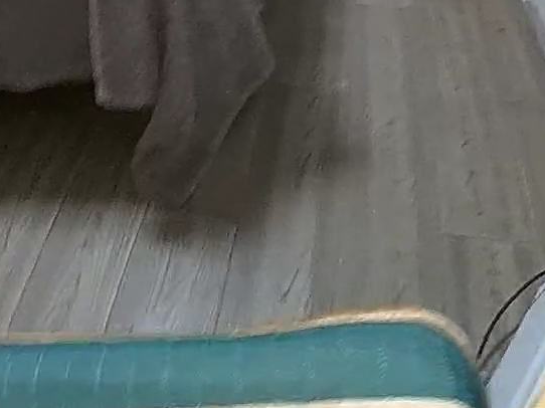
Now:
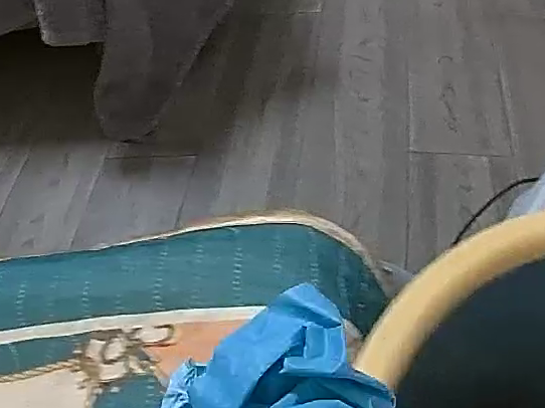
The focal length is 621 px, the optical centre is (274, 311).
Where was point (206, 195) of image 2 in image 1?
[249, 267]
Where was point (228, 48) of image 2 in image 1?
[259, 119]
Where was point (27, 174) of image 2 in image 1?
[59, 230]
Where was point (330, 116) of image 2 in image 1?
[364, 195]
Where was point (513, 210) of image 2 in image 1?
[544, 297]
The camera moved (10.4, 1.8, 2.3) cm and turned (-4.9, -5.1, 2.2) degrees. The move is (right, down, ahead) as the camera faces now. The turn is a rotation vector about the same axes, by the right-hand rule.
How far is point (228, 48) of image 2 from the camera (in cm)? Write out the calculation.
In image 1: (259, 119)
Lens distortion: too large to triangulate
Depth by eye: about 79.2 cm
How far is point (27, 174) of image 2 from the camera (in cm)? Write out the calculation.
In image 1: (59, 230)
Lens distortion: too large to triangulate
Depth by eye: about 72.1 cm
